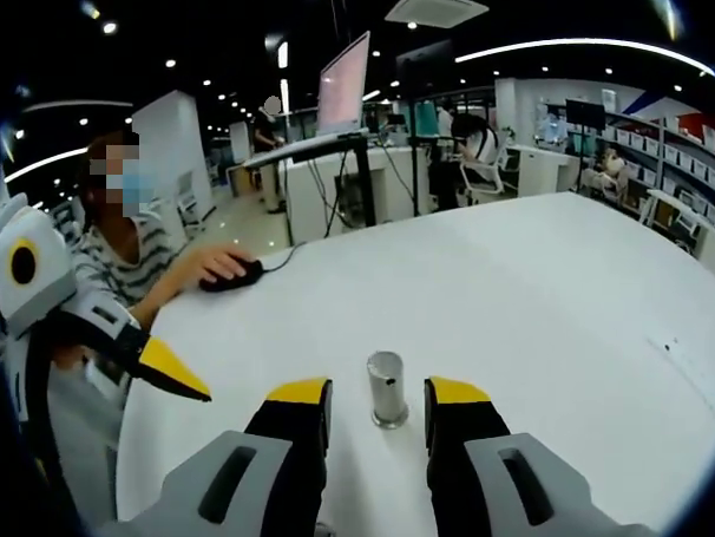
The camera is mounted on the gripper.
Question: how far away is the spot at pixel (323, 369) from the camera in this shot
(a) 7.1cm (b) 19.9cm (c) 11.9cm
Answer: (b) 19.9cm

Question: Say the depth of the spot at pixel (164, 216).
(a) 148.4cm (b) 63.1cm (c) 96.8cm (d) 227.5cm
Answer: (d) 227.5cm

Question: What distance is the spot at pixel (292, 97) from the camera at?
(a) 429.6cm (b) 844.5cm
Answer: (a) 429.6cm

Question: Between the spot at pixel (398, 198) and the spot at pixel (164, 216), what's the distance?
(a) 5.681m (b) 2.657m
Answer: (b) 2.657m

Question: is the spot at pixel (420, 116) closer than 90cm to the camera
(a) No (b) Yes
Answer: (a) No

